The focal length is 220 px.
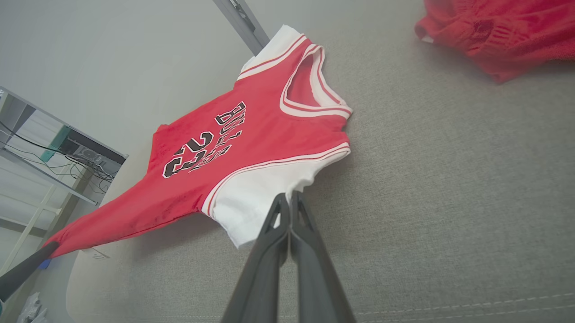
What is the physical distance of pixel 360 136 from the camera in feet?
0.69

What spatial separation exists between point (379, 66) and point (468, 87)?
93mm

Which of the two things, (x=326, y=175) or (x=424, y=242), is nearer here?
(x=424, y=242)

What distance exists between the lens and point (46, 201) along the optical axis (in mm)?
1671

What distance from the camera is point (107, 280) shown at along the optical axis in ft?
1.14

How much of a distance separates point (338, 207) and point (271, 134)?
0.12 m

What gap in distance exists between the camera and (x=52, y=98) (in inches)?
34.76

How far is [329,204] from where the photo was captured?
193 millimetres

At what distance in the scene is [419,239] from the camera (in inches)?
5.70

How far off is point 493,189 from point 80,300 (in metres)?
0.58

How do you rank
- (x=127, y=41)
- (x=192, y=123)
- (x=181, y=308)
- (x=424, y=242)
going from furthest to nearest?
(x=127, y=41)
(x=192, y=123)
(x=181, y=308)
(x=424, y=242)

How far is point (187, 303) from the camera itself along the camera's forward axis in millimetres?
227

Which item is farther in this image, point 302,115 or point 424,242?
point 302,115

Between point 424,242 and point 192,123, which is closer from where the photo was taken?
point 424,242

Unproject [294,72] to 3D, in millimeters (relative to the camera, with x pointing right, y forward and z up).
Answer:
(11, 322, 130)

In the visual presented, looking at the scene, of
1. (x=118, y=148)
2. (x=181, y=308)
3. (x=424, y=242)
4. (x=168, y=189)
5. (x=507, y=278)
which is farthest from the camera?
(x=118, y=148)

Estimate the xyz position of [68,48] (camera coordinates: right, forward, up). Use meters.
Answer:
(-0.755, 0.726, 0.394)

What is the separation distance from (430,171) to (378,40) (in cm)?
19.3

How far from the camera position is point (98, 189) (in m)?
1.52

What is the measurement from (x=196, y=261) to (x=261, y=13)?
0.68 meters

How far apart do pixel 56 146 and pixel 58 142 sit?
0.03 metres

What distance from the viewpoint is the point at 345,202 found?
18.7 cm

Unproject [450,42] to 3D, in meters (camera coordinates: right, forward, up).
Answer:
(0.142, 0.187, 0.103)
